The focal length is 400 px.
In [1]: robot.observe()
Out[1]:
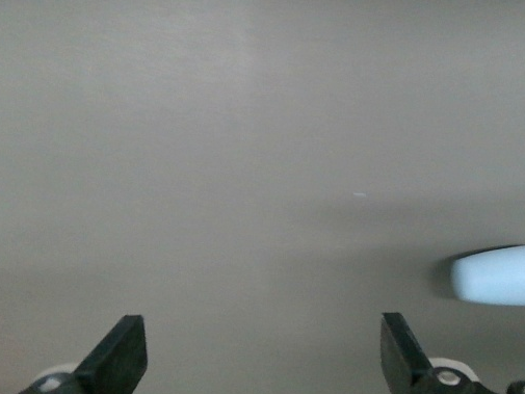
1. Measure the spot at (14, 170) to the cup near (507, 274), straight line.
approx 66.6cm
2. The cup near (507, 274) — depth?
It's 48.9cm away.
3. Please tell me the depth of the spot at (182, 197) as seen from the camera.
The spot at (182, 197) sits about 55.6cm away.
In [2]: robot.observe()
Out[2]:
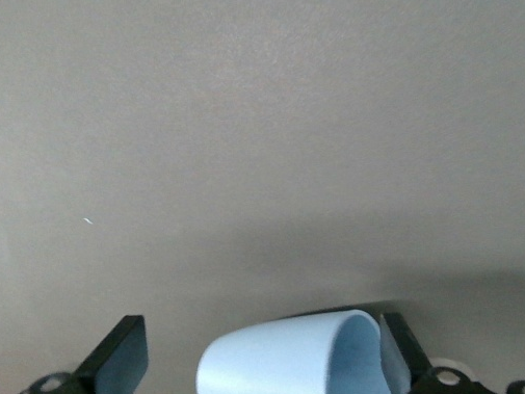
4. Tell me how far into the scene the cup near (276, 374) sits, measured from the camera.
That's 20.9cm.
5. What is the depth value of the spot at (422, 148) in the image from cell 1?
I'd say 51.7cm.
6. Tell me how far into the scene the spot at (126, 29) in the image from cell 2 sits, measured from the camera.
Roughly 28.7cm.
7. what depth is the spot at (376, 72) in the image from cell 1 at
I'd estimate 50.2cm.
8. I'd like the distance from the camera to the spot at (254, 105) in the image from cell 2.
Depth: 25.1cm.
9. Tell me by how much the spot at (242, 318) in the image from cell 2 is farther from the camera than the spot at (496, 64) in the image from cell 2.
Around 11.9cm deeper.
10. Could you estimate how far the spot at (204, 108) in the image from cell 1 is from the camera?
I'd say 52.9cm.
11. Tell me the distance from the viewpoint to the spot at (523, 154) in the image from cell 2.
Around 18.4cm.
